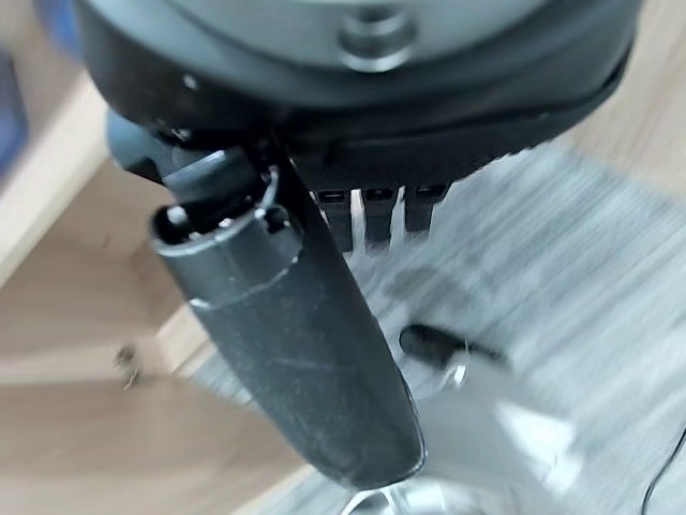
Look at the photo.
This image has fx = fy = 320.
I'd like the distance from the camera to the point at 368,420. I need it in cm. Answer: Roughly 7.6 cm
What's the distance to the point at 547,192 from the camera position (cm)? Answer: Roughly 55.7 cm
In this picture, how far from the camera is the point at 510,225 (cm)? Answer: Roughly 56.8 cm
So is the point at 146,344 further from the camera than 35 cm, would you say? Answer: Yes
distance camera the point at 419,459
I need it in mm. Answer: Roughly 90 mm
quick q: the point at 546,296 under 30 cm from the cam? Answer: No
